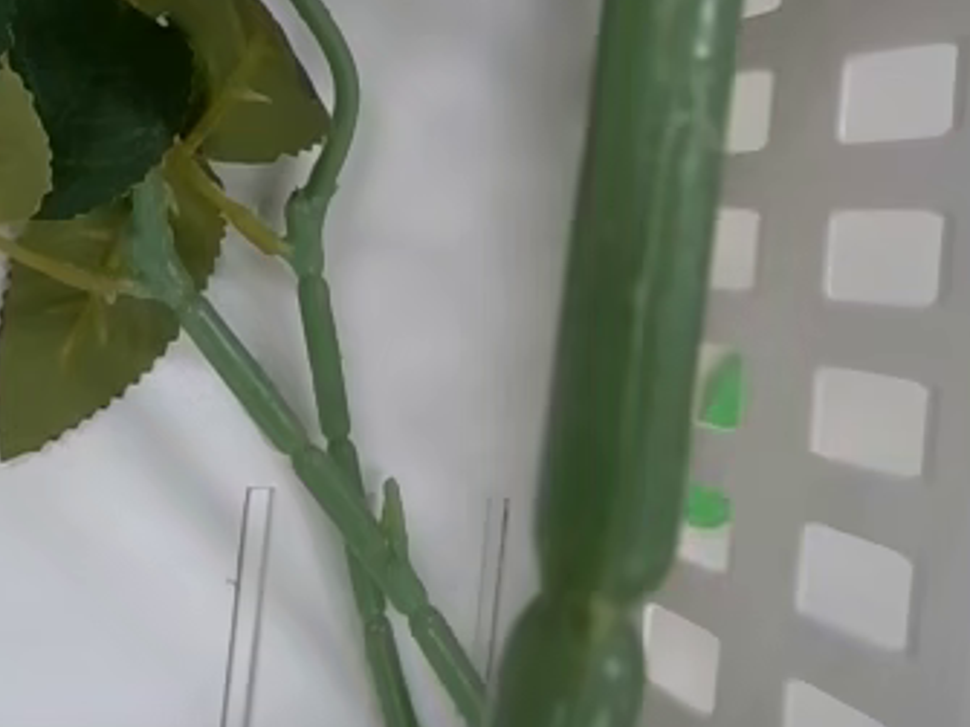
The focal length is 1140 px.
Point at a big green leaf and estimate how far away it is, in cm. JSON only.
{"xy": [253, 94], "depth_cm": 16.0}
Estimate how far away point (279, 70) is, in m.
0.161
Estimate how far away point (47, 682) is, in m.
0.190
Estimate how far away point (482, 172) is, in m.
0.213
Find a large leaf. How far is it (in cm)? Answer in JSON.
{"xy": [108, 94], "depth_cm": 14.9}
